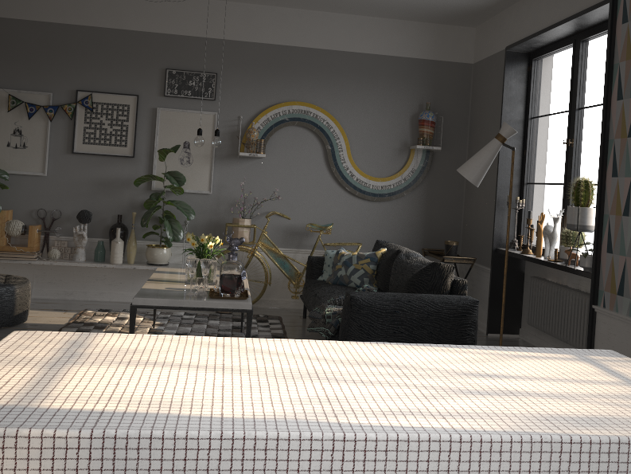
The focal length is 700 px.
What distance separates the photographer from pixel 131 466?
4.41 ft

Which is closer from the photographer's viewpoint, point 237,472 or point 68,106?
point 237,472

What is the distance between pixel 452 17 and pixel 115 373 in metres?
5.93

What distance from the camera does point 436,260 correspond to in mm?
7303

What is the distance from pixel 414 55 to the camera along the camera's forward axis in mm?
7098

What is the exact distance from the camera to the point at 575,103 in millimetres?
5360

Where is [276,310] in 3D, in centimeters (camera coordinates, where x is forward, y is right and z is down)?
(699, -38, 71)

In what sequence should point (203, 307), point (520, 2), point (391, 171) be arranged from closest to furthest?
point (203, 307)
point (520, 2)
point (391, 171)

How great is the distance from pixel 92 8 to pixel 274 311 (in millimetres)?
3404

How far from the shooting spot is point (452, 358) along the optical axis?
208 cm

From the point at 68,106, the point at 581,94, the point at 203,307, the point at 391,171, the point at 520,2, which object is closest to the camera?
the point at 203,307

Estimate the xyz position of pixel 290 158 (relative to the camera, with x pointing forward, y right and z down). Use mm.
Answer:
(7034, -255, -783)

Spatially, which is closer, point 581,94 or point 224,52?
point 581,94

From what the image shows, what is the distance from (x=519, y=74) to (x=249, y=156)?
266cm

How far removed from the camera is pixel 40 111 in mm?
6692

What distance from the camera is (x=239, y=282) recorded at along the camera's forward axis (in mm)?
4482

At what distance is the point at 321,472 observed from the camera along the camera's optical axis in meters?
1.39

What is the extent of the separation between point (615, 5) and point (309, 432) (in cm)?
409

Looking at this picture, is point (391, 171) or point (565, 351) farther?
point (391, 171)

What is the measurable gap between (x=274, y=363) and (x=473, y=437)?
0.63 m

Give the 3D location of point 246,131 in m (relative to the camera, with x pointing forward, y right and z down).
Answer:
(6.92, -0.68, -1.04)

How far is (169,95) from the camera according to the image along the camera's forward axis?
6821 millimetres

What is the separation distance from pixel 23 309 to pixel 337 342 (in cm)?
416
